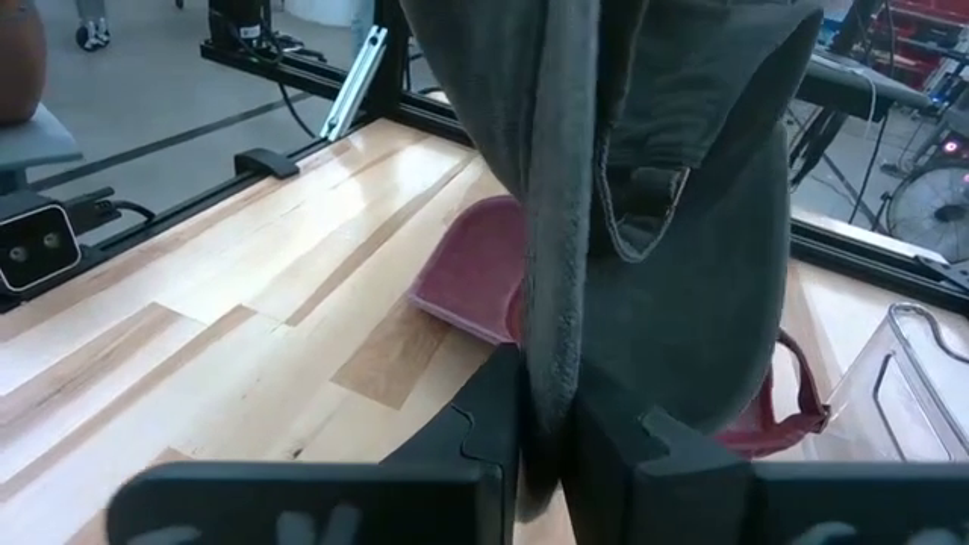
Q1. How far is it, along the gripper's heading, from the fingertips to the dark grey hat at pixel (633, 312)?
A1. Around 4.6 centimeters forward.

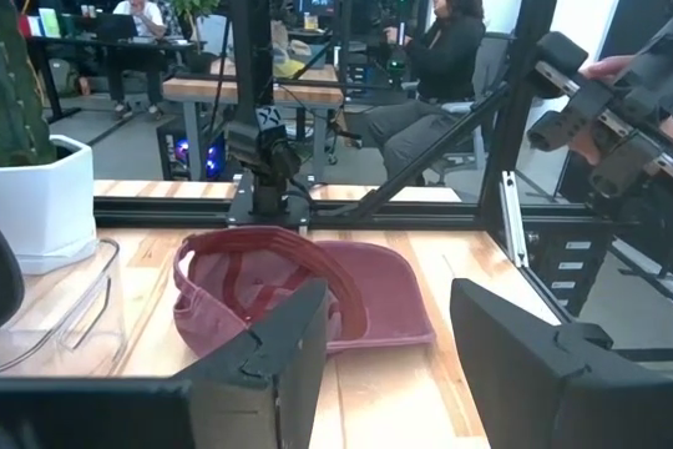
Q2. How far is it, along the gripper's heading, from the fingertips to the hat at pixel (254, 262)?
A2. Around 35.1 centimeters forward.

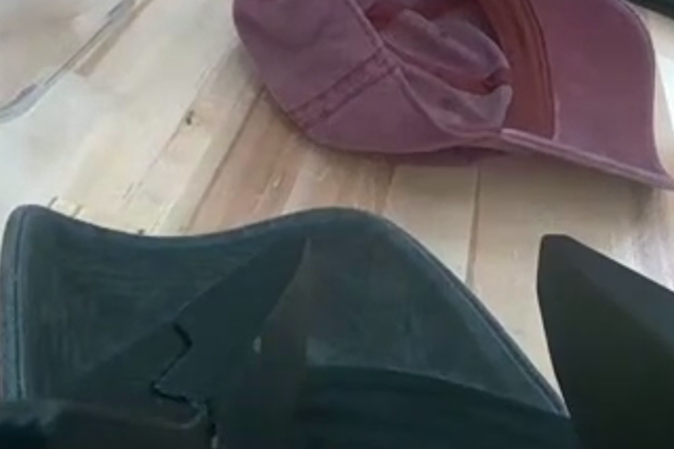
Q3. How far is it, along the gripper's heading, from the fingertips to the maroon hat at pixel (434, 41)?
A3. Around 33.4 centimeters forward.

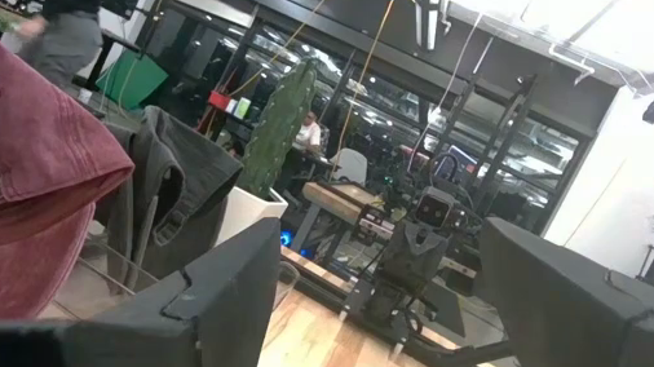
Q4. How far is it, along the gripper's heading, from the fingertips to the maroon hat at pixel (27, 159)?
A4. Around 19.9 centimeters forward.

